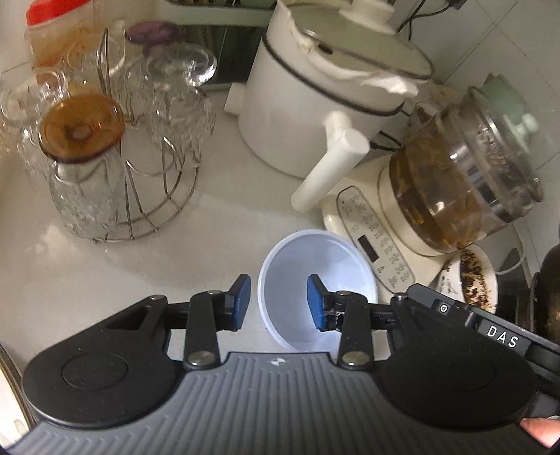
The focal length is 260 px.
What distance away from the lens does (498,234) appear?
1.559 ft

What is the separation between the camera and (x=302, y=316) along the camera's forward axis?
253mm

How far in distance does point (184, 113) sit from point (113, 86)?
67mm

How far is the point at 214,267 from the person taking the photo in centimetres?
24.4

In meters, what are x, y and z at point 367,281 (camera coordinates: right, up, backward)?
(0.086, -0.060, -0.245)

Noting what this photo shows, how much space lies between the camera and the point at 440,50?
502mm

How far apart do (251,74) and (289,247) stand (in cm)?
18.8

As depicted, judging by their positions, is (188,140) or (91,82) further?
(188,140)

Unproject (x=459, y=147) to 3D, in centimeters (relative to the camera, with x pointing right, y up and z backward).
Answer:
(16.6, 6.7, -19.5)

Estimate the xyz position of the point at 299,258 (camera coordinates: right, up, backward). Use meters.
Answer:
(0.019, -0.037, -0.254)

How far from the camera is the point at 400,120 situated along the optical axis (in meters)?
0.455

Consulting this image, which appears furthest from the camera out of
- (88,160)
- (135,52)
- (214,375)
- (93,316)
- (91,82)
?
(93,316)

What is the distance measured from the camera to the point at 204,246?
249mm

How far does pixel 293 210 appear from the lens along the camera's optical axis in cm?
30.0

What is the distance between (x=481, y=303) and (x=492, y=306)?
0.87 inches

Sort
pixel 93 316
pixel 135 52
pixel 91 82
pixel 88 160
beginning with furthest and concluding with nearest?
pixel 93 316 → pixel 135 52 → pixel 91 82 → pixel 88 160

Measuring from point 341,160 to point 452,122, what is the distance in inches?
4.98

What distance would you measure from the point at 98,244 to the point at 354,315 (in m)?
0.237

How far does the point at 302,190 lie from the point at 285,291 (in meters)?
0.102

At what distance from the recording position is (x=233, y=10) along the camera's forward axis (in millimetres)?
221

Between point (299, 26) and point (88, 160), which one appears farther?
point (299, 26)

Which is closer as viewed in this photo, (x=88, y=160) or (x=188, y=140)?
(x=88, y=160)

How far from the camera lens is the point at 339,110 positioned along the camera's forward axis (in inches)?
8.28
